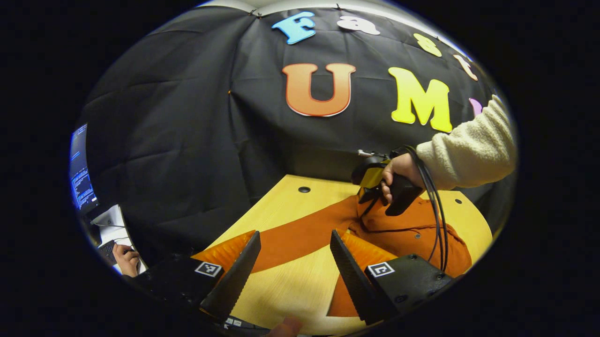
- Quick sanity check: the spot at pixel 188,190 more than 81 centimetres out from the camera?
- no
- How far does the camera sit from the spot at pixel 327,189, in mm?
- It's about 661 millimetres away.
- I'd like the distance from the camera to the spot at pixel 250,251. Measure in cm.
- That's 10.7 centimetres.
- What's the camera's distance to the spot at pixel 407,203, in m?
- Around 0.209 metres.
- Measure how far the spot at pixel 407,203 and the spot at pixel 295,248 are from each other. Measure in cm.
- Roughly 27.9 centimetres.
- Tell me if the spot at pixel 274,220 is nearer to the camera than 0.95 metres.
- yes
